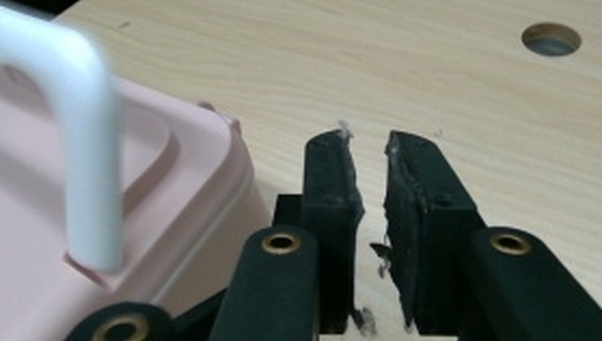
estimated 3D distance, point (212,55) to point (266,149) ... 15.1 centimetres
Distance (point (113,288), point (568,130)) ... 32.2 centimetres
depth at point (486,33) ... 42.1 centimetres
point (503,223) depth from viewpoint ... 30.4 centimetres
greater camera distance (point (454,307), point (266,149)) ... Point (266,149)
point (212,55) distance to camera ... 47.9 centimetres
sensor-to-point (113,288) distance ... 17.5 centimetres
true distance point (503,223) to point (486,33) ... 20.4 centimetres
